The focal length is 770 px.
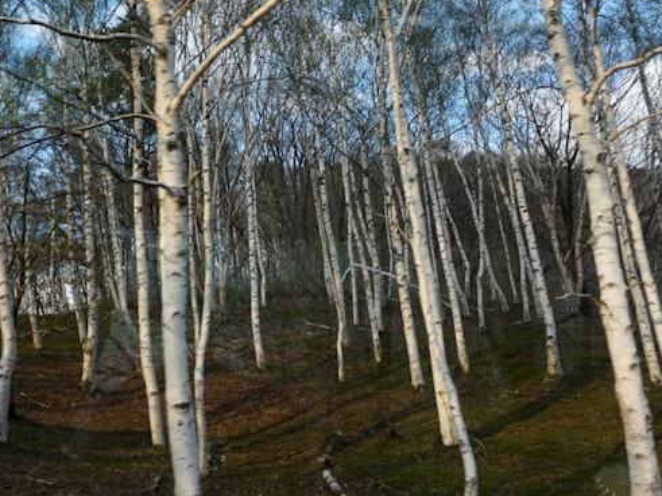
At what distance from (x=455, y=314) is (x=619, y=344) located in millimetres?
8751

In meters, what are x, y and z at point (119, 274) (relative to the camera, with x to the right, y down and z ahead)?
(-4.52, 0.58, 16.08)

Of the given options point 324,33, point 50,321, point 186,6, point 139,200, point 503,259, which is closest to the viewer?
point 186,6

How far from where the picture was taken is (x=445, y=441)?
11406mm

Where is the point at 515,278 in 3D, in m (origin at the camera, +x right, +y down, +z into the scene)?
(8.21, 1.26, 37.36)

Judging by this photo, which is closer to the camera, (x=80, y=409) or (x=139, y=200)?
(x=139, y=200)

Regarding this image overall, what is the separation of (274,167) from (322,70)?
14316 mm

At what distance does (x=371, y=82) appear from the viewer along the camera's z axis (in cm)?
1754

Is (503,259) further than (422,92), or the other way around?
(503,259)

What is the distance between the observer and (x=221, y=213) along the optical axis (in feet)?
70.8

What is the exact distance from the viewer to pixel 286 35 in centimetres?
1575

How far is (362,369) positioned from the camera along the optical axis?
17.0m

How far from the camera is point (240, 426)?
13.9 m

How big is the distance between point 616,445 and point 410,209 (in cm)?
426

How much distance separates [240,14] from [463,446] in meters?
7.98

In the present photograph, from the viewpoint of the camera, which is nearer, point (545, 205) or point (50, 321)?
point (545, 205)

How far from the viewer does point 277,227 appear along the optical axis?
99.6ft

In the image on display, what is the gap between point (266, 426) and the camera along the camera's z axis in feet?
44.9

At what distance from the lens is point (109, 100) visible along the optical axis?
45.1ft

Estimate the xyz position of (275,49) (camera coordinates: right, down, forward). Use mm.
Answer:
(-1119, -4050, 15400)

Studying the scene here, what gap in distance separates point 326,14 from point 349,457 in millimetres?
9045

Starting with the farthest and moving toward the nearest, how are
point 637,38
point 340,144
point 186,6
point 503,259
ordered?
point 503,259
point 340,144
point 637,38
point 186,6

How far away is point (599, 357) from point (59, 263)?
11241 millimetres
